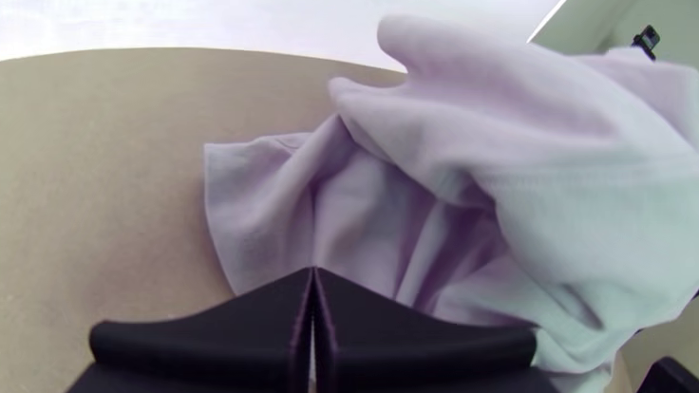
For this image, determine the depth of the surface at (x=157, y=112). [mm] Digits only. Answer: 146
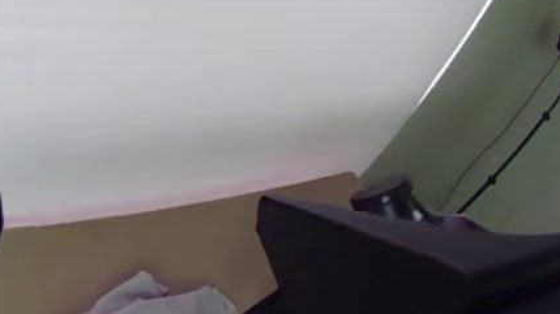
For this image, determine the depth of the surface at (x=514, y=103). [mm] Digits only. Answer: 1763
